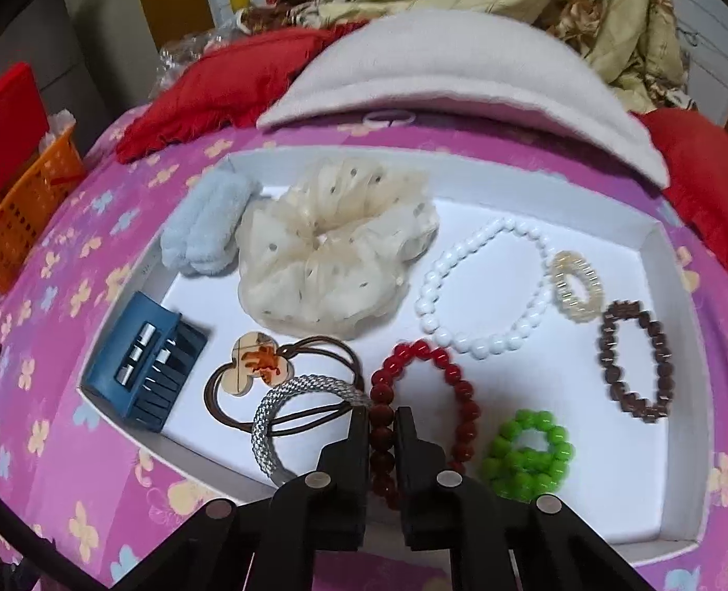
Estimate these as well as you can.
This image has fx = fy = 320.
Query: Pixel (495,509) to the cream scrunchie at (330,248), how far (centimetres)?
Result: ~13.1 centimetres
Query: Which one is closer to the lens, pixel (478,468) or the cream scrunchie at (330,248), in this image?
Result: pixel (478,468)
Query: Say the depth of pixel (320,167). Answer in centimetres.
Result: ~19.2 centimetres
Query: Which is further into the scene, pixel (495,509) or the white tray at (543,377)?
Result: the white tray at (543,377)
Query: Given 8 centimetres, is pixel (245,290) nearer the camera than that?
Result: no
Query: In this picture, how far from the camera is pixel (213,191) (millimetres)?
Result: ~190 millimetres
